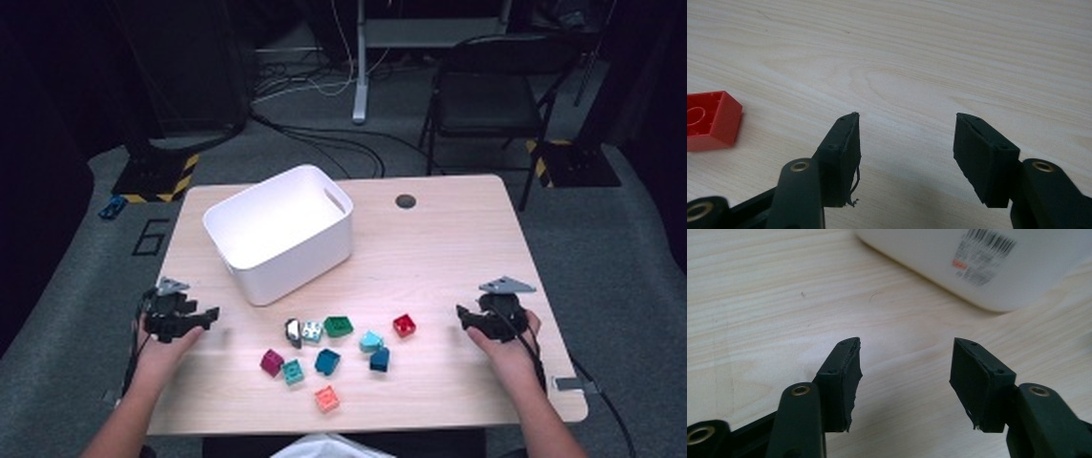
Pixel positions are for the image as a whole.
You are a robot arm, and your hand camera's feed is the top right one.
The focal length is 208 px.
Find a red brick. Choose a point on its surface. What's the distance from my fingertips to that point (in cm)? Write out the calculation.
Where the fingertips would meet: at (905, 126), depth ≈ 11.2 cm
Red brick: at (710, 120), depth ≈ 12.6 cm
Ahead = object depth − fingertip depth = 12.6 − 11.2 = 1.4 cm
Right of the fingertips ≈ -11.8 cm
Down from the fingertips ≈ -0.3 cm
Straight-line distance = √(ahead² + right² + down²) = √(1.4² + (-11.8)² + (-0.3)²) = 11.9 cm
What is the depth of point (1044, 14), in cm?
20.9
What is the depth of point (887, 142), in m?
0.139
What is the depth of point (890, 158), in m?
0.133
